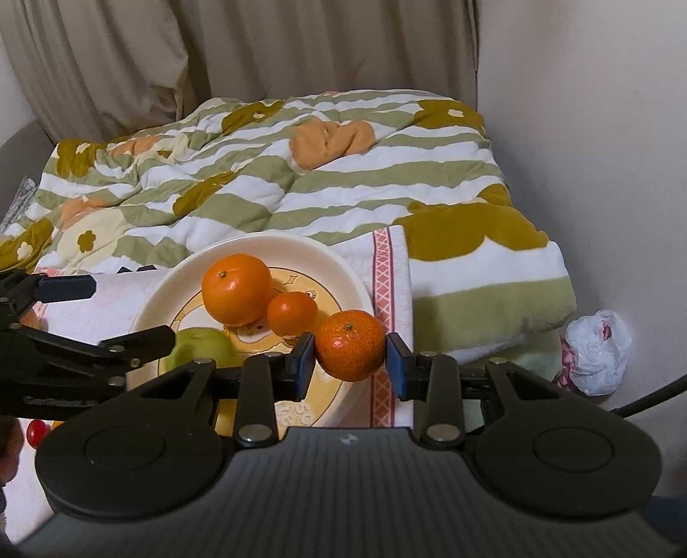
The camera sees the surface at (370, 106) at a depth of 0.95 meters.
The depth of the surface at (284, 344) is 0.23 meters.
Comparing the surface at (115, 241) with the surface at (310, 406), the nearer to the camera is the surface at (310, 406).
